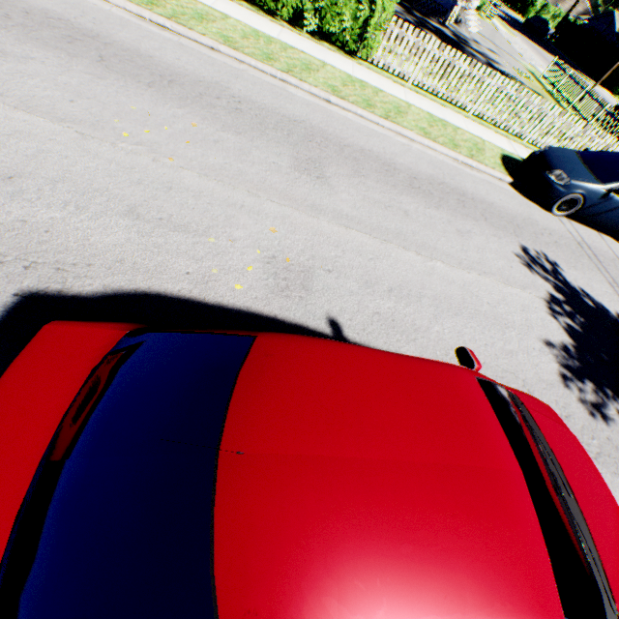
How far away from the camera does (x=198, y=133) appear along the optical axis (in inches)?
199

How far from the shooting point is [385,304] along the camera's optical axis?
4.45m

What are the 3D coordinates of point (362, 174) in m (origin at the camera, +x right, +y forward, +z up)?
(1.06, 6.20, 2.70)

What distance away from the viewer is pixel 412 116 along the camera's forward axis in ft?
28.5

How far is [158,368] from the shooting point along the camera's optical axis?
1633 millimetres

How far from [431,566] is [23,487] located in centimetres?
175

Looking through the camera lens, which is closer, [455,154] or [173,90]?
[173,90]

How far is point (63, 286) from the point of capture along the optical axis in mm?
3037

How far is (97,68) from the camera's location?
5.06 metres

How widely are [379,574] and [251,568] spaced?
50 cm

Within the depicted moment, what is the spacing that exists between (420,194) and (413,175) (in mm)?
697

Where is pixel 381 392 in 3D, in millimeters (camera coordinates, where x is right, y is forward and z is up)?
(398, 1708, -456)

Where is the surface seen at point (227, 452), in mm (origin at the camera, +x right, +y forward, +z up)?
(-350, 1324, -610)

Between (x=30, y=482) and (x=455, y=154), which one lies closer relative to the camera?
(x=30, y=482)

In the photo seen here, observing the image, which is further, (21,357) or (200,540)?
(21,357)

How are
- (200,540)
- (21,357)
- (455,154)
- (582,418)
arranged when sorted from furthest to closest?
(455,154) → (582,418) → (21,357) → (200,540)

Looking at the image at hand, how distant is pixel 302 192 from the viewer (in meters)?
5.18

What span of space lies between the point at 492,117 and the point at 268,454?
45.9 ft

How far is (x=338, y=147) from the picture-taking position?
255 inches

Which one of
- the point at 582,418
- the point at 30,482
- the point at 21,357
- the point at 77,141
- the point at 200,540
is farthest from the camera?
the point at 582,418

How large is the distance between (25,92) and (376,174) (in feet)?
18.7

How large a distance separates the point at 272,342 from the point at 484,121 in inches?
535

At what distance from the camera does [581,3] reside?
6531 centimetres
